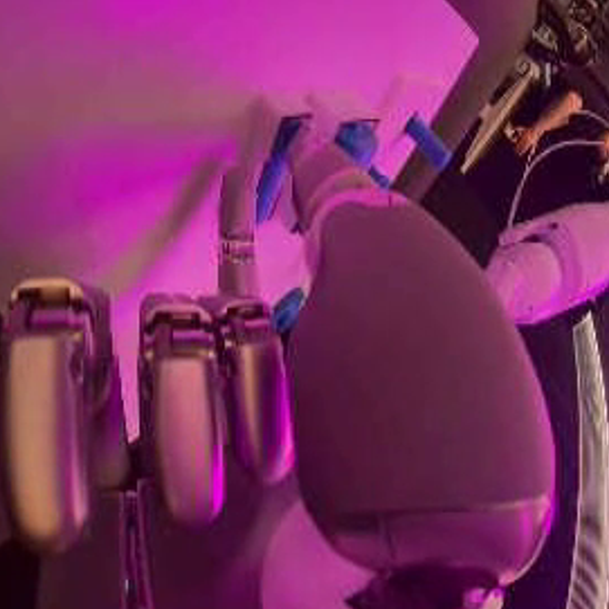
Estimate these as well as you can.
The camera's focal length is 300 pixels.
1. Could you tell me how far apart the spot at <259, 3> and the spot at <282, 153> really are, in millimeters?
53 mm
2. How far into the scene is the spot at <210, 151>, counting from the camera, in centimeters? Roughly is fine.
11 cm
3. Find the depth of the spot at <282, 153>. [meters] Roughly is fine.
0.12 m
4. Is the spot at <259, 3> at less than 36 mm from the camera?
no
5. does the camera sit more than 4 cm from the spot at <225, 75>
yes
